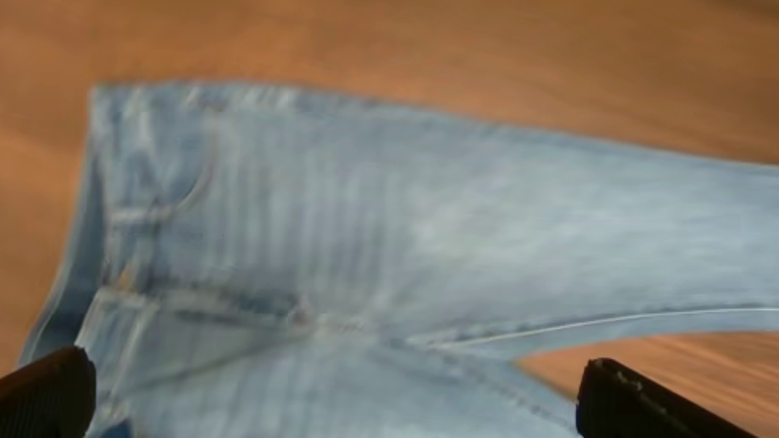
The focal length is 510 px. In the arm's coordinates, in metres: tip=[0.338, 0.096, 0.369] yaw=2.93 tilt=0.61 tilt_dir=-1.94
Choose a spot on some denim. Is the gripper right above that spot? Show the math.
Denim: at (335, 248)
Where the gripper would land: (292, 292)
Gap right in the picture ≈ 0.039 m
Gap up in the picture ≈ 0.041 m
Picture right, in the arm's axes = (cos(yaw), sin(yaw)) = (cos(2.93), sin(2.93)) = (-0.978, 0.210)
Picture up, in the arm's axes = (-sin(yaw), cos(yaw)) = (-0.210, -0.978)
Move = gap right × picture right + gap up × picture up = 0.039 × (-0.978, 0.210) + 0.041 × (-0.210, -0.978) = (-0.047, -0.032) m
Target = tip + move = (0.338, 0.096) + (-0.047, -0.032) = (0.291, 0.064) m
Length of the move = √((-0.047)² + (-0.032)²) = 0.057 m
Lined up (within 0.02 m)? 0.057 ≥ 0.02, so no
